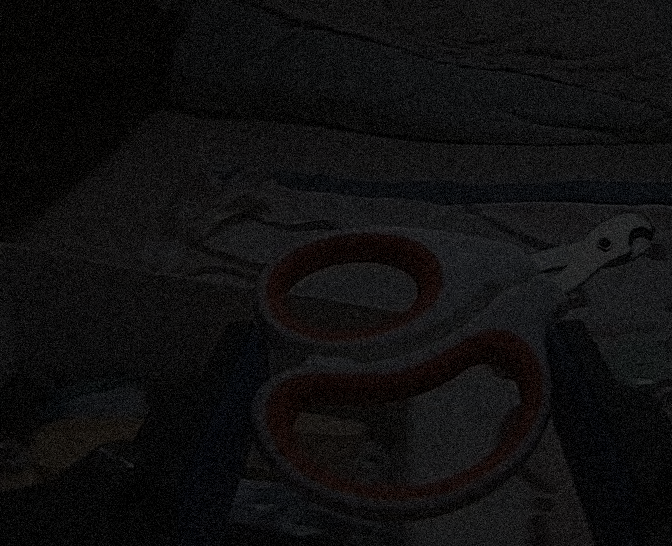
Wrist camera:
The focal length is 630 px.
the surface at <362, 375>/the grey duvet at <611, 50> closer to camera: the surface at <362, 375>
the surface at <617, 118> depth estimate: 818mm
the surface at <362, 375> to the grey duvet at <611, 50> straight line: 879mm
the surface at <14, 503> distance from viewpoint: 79mm
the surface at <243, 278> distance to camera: 546mm
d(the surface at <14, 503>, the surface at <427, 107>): 817mm
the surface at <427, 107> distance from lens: 834mm
